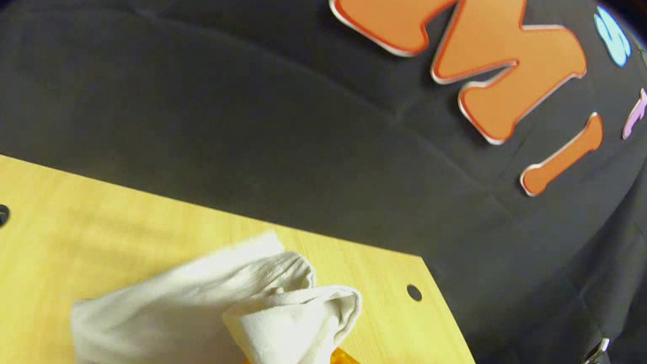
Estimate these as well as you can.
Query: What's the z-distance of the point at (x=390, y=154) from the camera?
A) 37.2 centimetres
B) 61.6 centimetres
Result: A
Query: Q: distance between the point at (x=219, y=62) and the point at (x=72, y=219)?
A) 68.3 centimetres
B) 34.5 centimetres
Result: B
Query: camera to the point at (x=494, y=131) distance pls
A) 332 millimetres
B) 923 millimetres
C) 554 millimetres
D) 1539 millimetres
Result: A
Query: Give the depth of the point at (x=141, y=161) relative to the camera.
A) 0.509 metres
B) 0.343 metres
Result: B
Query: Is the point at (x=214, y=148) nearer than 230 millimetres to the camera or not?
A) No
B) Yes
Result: A
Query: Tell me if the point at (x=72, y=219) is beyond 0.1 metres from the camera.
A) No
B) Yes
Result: B
